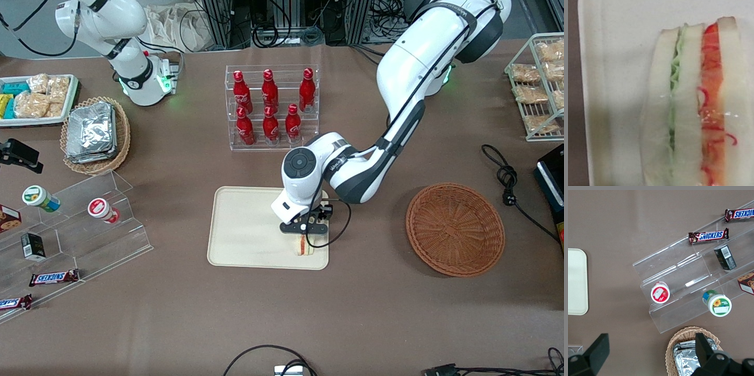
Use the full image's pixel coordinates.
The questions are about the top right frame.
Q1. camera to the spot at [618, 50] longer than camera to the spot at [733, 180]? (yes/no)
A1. Yes

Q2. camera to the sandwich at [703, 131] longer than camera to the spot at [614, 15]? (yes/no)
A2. No

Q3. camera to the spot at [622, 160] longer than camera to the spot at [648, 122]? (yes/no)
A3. Yes

